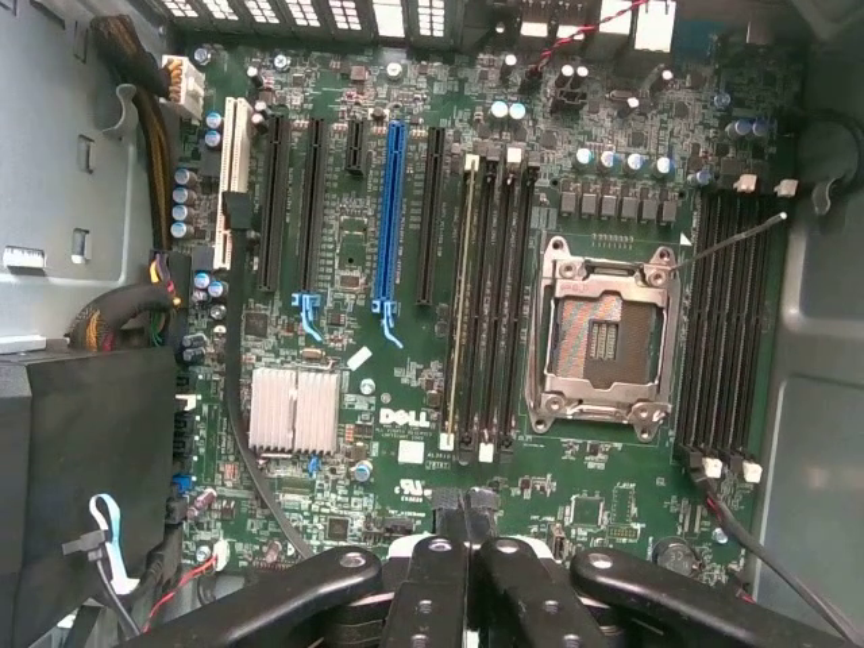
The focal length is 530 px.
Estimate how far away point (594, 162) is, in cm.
27.6
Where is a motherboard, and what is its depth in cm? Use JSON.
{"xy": [481, 309], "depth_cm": 27.5}
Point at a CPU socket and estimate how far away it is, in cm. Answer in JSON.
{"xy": [604, 316], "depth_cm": 27.7}
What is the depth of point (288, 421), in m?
0.274
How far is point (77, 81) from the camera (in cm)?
21.2
